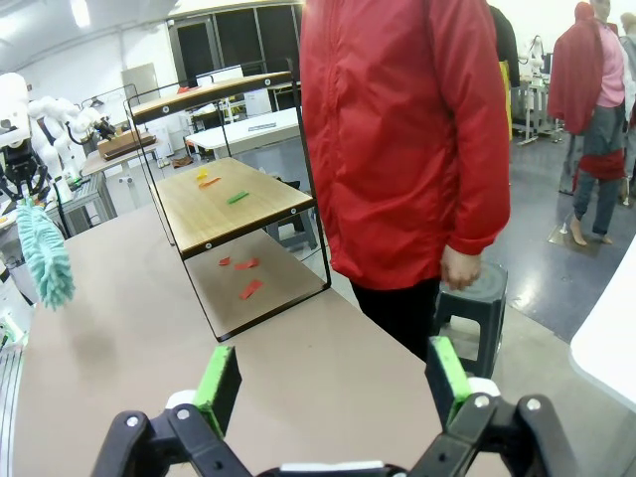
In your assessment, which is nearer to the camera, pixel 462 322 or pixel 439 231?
pixel 439 231

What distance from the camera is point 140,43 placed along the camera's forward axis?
497.1 cm

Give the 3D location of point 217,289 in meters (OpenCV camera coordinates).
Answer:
(-0.186, 0.077, 0.637)

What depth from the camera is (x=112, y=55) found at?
15.493 feet

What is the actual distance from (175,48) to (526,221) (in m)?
6.266

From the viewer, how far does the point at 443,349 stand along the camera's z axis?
12.2cm

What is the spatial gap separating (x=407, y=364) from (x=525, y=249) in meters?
1.828

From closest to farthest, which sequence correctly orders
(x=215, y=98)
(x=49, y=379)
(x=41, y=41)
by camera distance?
(x=215, y=98) < (x=49, y=379) < (x=41, y=41)

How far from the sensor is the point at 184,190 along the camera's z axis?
2.142 ft

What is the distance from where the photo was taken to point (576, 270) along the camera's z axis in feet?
5.302

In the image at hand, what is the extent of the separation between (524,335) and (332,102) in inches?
52.58

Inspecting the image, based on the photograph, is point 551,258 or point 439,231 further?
point 551,258

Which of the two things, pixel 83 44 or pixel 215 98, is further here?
pixel 83 44

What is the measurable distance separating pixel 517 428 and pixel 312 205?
0.452 meters

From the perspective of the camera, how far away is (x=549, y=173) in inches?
108.90

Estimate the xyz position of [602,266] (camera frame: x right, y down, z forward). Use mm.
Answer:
(1625, 110, 1585)

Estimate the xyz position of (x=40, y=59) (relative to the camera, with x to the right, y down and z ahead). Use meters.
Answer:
(-4.466, -3.024, 3.870)

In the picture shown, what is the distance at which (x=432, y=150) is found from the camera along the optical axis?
51.3 cm

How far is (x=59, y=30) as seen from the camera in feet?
11.551

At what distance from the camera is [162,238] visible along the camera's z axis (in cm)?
87.0

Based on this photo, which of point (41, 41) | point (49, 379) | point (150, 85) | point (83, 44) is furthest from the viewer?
point (150, 85)

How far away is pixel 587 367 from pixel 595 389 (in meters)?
1.053

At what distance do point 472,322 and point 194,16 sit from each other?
22.438ft
